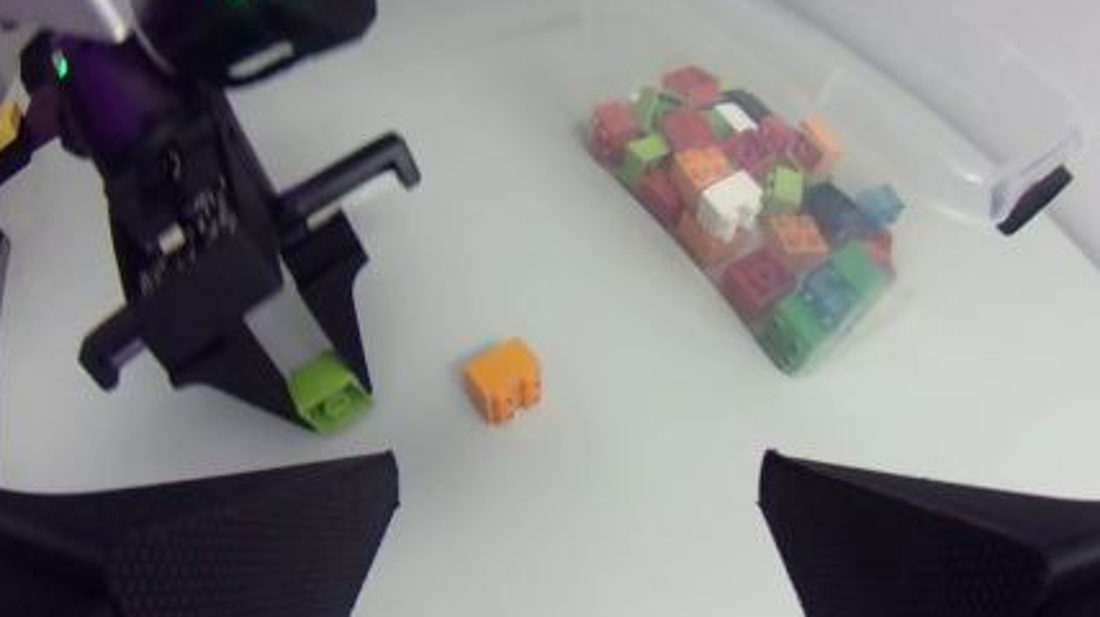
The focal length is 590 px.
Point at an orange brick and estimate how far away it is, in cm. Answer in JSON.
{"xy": [502, 374], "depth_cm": 26.9}
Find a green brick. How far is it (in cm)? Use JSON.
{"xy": [782, 201], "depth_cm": 25.5}
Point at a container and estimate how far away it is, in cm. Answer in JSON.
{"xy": [777, 62], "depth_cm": 19.9}
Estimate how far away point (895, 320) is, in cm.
34.8
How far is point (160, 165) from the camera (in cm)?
16.0
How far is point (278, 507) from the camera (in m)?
0.063
